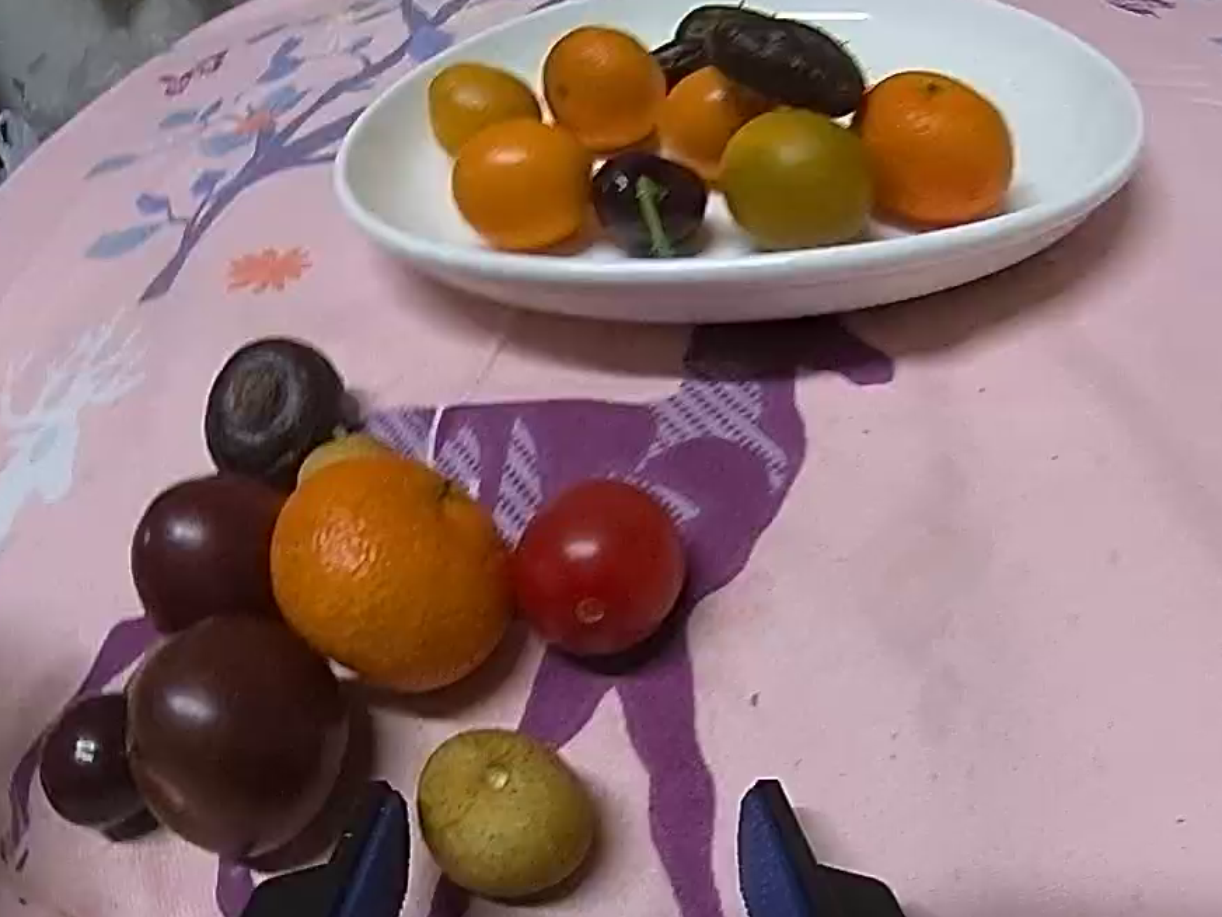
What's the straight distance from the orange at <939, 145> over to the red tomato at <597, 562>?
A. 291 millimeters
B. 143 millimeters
B
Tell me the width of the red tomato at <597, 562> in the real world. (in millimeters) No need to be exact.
29 millimeters
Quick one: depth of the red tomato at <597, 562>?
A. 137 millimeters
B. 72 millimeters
A
